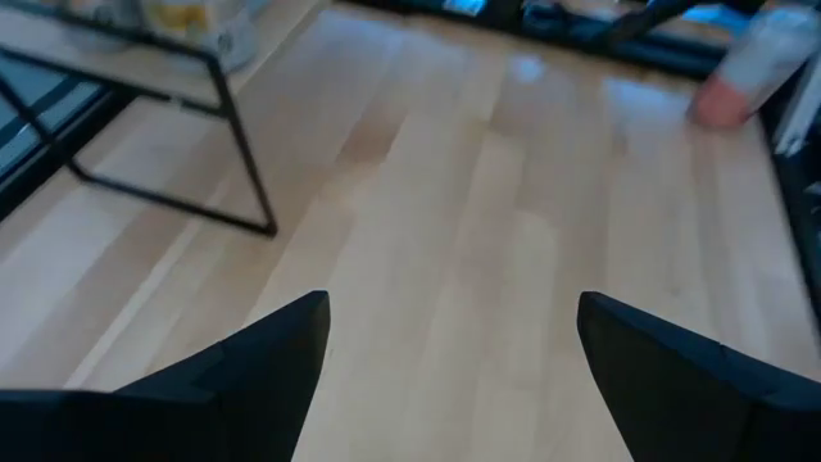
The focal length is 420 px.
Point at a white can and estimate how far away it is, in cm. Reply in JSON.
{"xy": [776, 45], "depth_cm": 41.8}
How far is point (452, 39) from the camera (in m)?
0.565
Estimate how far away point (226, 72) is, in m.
0.258
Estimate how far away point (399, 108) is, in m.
0.479
